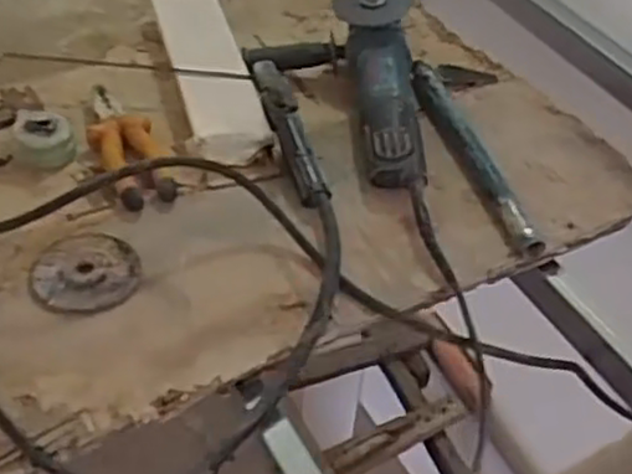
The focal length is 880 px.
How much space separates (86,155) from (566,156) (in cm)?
50.4

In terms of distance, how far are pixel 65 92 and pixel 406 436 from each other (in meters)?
0.905

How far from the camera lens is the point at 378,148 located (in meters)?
0.880

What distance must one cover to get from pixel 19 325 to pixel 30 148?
0.674 ft

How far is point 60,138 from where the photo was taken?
0.878m

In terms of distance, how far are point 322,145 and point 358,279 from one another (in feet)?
0.634

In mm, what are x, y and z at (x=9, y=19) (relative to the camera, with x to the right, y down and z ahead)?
(-364, -259, 1051)

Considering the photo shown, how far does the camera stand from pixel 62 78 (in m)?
0.954

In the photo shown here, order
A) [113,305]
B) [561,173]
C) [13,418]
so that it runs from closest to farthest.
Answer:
[13,418] → [113,305] → [561,173]

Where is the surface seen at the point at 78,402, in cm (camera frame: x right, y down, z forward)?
(-19.1, 13.3, 71.1)

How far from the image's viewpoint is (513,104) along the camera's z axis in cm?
100.6

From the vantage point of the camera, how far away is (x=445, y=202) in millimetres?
883

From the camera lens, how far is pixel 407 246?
845 mm

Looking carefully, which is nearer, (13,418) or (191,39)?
(13,418)

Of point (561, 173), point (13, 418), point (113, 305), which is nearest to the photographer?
point (13, 418)

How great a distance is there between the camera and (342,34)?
1.061m

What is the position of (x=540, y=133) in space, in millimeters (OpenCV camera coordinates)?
(249, -115, 967)

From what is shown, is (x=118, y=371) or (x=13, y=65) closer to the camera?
(x=118, y=371)

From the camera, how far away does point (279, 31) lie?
1072 mm

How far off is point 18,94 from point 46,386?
1.246 ft

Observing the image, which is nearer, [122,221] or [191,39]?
[122,221]

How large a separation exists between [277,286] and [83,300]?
0.171 meters

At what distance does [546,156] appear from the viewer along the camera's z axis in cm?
93.5
